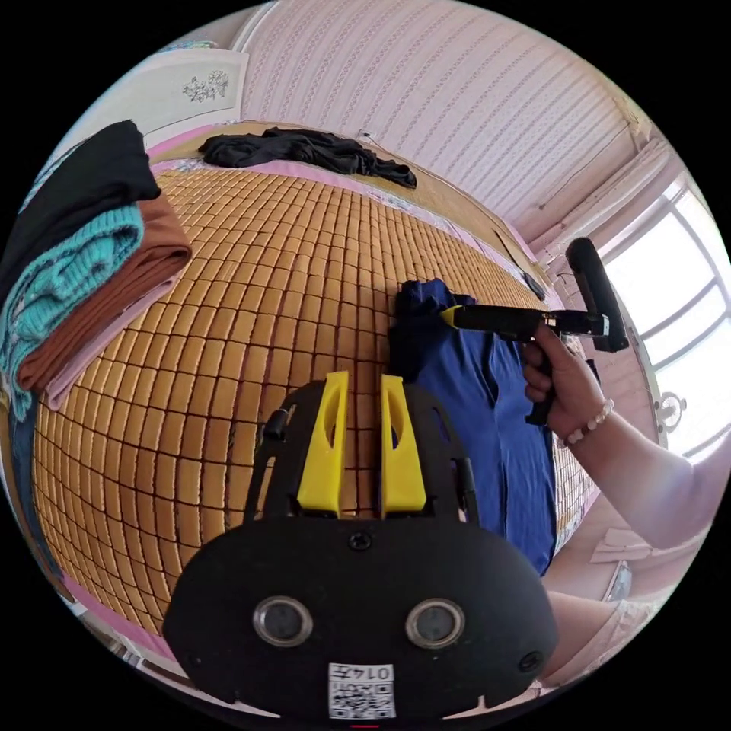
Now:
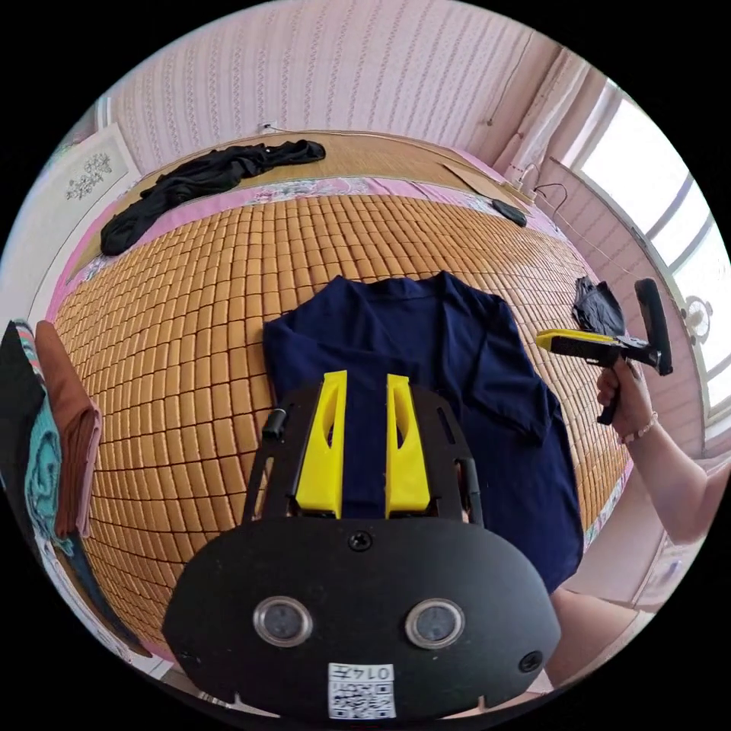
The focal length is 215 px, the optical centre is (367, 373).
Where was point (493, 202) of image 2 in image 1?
[525, 275]
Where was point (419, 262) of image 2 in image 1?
[479, 296]
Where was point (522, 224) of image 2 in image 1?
[541, 298]
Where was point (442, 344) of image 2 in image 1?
[490, 351]
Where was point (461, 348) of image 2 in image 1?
[498, 359]
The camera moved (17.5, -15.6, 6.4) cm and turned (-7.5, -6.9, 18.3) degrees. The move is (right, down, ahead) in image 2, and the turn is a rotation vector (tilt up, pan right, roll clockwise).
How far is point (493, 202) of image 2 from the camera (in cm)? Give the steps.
In image 1: (525, 275)
Lens distortion: too large to triangulate
Depth by eye ≈ 67.0 cm
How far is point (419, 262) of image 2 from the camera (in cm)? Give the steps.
In image 1: (479, 296)
Lens distortion: too large to triangulate
Depth by eye ≈ 41.2 cm
